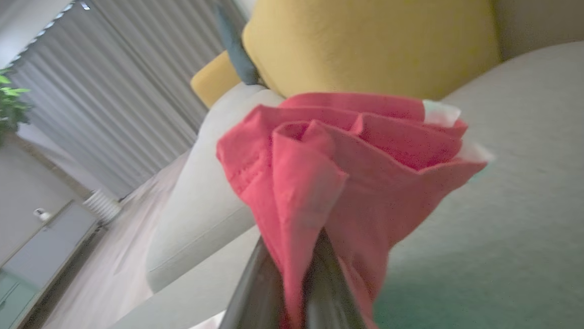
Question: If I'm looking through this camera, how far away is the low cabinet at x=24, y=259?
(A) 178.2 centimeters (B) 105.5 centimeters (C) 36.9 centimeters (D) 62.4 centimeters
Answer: A

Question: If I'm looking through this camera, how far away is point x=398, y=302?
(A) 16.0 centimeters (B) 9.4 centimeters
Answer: A

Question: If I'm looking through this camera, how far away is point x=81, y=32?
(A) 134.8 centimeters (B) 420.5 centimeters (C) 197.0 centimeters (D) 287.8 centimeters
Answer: D

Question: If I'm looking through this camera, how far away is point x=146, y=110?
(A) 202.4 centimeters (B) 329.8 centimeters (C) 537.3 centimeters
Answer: B

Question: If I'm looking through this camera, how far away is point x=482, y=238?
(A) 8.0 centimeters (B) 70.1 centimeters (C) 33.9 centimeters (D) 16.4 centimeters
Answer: D

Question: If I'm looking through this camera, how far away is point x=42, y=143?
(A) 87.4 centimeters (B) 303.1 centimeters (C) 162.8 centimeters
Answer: B

